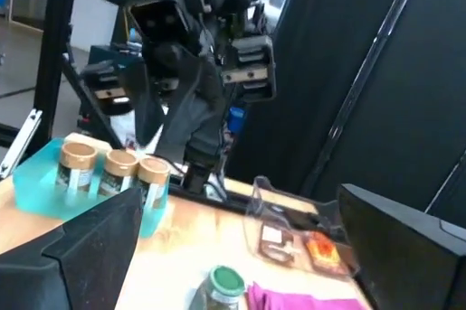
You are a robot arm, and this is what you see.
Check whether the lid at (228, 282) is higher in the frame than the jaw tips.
no
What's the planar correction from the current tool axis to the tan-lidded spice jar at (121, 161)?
16.2 centimeters left and 14.2 centimeters down
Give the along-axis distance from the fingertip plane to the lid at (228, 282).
~15.9 centimeters
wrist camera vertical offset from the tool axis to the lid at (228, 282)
19.8 centimeters down
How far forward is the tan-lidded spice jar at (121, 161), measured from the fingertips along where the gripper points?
~37.4 centimeters
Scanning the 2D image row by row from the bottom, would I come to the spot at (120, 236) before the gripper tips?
yes
